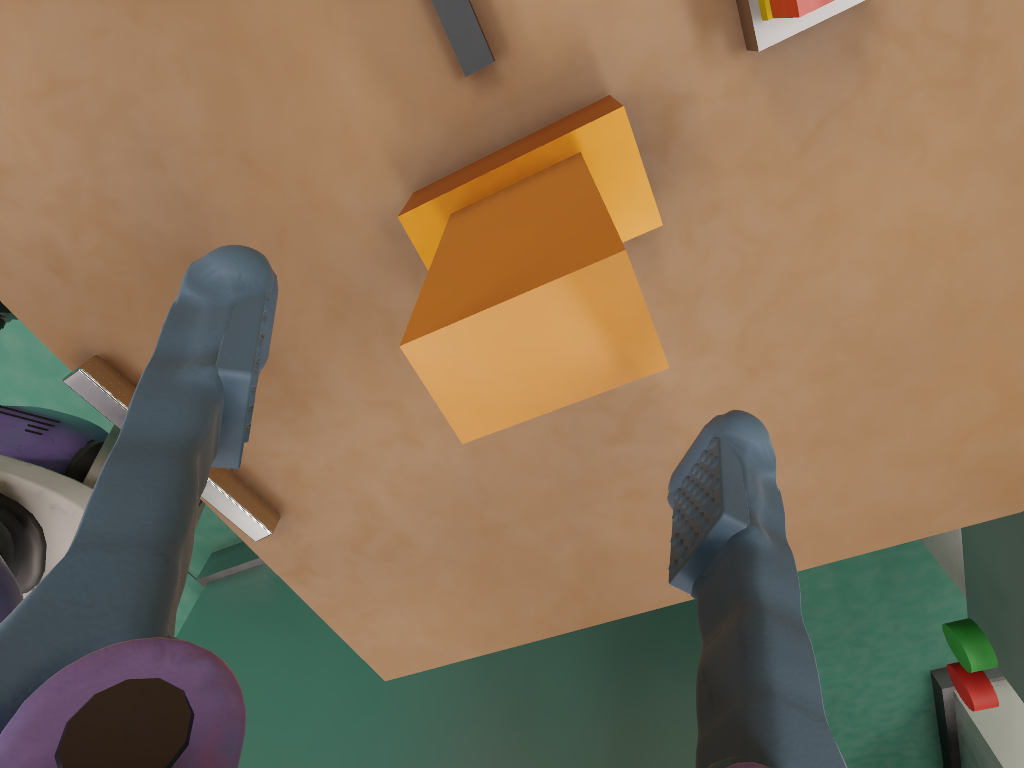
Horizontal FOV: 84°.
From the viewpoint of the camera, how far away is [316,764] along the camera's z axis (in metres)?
0.91

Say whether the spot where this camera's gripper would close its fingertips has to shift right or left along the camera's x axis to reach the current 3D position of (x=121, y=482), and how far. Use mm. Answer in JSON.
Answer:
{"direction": "left", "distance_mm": 43}

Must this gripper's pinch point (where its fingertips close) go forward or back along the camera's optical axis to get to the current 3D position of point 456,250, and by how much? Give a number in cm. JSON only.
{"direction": "forward", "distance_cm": 9.0}

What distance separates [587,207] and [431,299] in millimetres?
62

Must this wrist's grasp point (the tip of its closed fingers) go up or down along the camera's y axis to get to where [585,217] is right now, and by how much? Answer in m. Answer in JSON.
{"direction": "up", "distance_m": 0.055}

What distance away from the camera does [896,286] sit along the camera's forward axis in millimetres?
356

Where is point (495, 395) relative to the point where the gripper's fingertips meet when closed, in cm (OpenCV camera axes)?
(-0.1, 0.4, 4.1)

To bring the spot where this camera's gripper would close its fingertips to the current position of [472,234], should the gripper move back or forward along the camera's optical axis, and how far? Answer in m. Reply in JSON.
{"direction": "forward", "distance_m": 0.099}

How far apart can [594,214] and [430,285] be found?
62 millimetres

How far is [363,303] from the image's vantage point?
14.49 inches

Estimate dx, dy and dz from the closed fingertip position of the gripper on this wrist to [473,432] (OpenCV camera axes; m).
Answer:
(-0.008, 0.016, 0.049)

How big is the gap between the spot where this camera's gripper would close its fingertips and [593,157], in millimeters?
178

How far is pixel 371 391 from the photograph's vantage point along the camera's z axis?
1.326 ft

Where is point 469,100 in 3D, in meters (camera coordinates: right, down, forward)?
(-0.023, -0.151, 0.304)

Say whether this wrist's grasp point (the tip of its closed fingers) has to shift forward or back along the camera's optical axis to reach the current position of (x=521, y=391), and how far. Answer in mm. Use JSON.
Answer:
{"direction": "forward", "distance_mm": 40}

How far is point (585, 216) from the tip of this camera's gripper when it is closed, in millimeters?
82

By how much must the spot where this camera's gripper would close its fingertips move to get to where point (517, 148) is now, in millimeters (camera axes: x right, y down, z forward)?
(7, -121, 158)

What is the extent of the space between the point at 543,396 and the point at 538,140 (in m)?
0.17

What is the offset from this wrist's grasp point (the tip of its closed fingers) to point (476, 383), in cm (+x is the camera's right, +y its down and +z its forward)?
(-0.7, 0.0, 3.9)

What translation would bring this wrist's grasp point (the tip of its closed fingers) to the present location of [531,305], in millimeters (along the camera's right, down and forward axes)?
(10, -22, 25)
